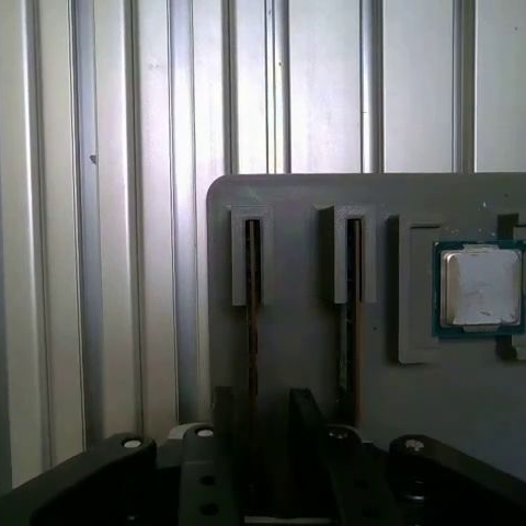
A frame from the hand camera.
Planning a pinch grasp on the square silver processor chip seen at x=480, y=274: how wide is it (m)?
0.032 m
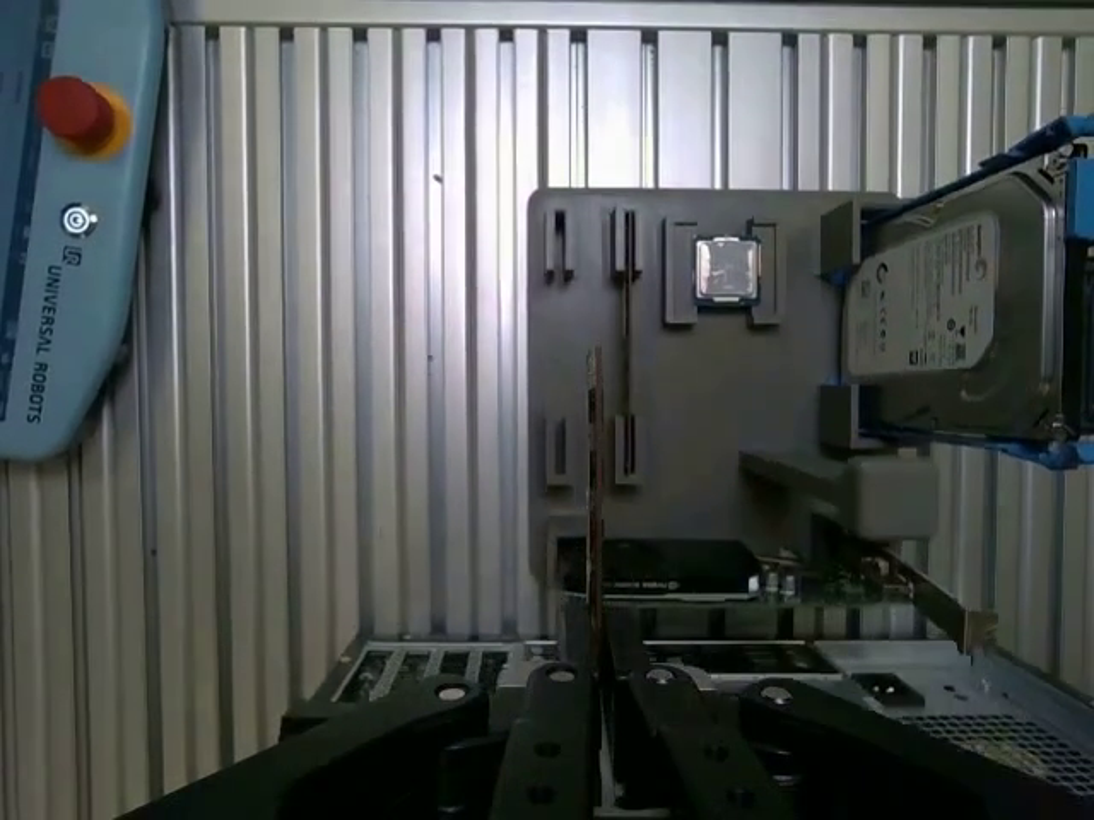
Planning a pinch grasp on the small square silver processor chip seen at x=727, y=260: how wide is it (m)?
0.033 m
